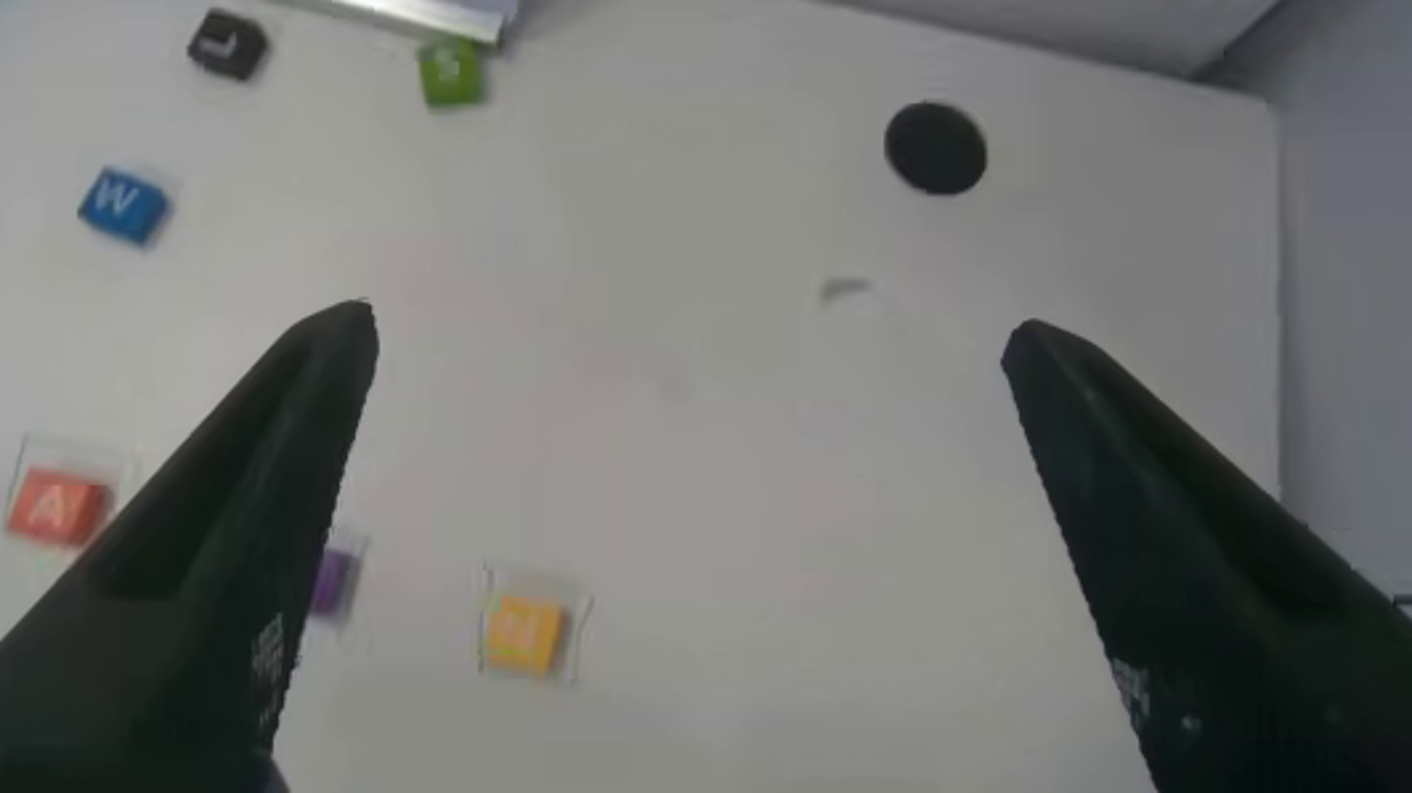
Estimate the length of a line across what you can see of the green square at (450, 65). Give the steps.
Actual size ≈ 3.5 cm
Edge pixels: (447, 40), (455, 105)
Apparent size = √((455 − 447)² + (105 − 40)²) = 65 px
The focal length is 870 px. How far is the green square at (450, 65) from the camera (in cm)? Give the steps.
Distance from the camera = focal length × actual size / apparent size = 870 × 3.5 / 65 = 46.8 cm
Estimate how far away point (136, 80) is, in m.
0.47
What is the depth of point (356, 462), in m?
0.42
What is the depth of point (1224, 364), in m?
0.46
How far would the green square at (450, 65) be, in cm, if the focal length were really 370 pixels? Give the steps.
Distance from the camera = focal length × actual size / apparent size = 370 × 3.5 / 65 = 19.9 cm
